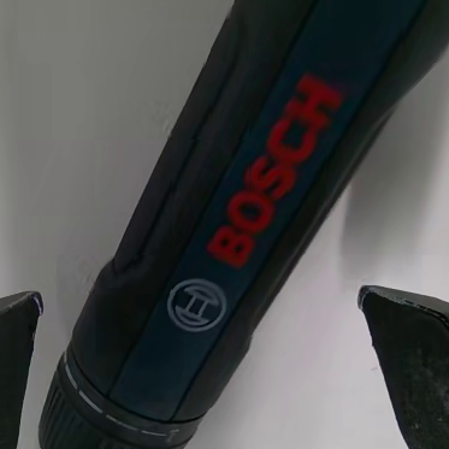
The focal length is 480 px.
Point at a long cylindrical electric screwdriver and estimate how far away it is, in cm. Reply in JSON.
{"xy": [309, 66], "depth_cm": 7.2}
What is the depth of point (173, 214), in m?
0.085
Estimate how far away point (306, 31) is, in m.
0.070
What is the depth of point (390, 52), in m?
0.074
